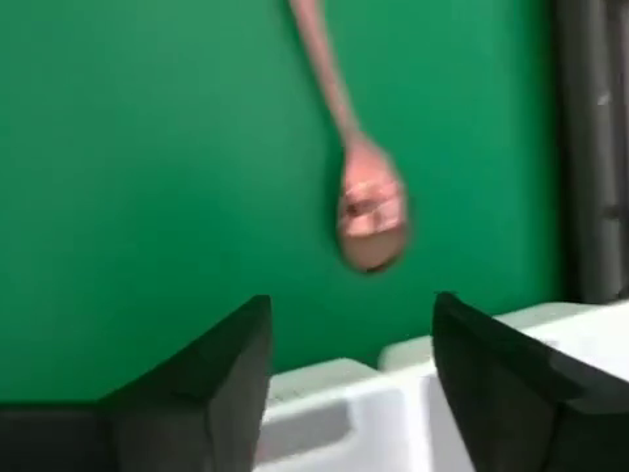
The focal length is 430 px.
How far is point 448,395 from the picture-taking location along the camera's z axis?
88mm

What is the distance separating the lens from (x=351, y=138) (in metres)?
0.194

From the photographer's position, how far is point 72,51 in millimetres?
157

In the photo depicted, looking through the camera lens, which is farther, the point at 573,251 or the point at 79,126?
the point at 573,251

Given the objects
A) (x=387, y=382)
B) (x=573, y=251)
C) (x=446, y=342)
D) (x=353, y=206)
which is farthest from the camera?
(x=573, y=251)

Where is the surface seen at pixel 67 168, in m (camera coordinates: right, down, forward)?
(-0.095, -0.026, 0.159)

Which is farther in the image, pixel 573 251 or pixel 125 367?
pixel 573 251

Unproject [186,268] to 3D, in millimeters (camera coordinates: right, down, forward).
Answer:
(-53, 13, 176)

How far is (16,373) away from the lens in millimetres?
158

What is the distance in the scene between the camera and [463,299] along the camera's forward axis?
0.218m

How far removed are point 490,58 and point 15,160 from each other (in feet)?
0.714

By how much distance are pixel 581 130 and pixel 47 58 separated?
0.237 metres

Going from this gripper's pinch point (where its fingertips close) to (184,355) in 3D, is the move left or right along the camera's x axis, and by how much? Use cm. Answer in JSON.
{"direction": "left", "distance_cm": 3.0}

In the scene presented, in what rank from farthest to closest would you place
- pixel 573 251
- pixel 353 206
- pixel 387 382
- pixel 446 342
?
pixel 573 251
pixel 353 206
pixel 387 382
pixel 446 342

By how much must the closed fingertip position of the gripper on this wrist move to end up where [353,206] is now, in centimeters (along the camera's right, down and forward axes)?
(0.9, -3.2, 7.9)

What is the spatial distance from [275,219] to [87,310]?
0.277 ft

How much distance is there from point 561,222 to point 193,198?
19.6 cm

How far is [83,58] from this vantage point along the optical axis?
0.159m

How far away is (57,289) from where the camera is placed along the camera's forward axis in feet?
0.528

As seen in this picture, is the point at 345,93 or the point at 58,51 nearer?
the point at 58,51

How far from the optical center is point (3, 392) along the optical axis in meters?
0.157

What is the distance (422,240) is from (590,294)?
9.0 centimetres

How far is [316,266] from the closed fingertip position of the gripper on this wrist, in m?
0.084

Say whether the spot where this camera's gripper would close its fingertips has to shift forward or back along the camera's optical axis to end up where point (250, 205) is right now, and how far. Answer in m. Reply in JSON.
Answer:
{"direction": "forward", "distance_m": 0.073}

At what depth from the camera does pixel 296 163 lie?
0.187 metres

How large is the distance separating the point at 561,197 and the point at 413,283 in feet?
0.330

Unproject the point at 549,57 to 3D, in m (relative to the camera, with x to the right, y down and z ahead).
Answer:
(0.122, -0.093, 0.220)
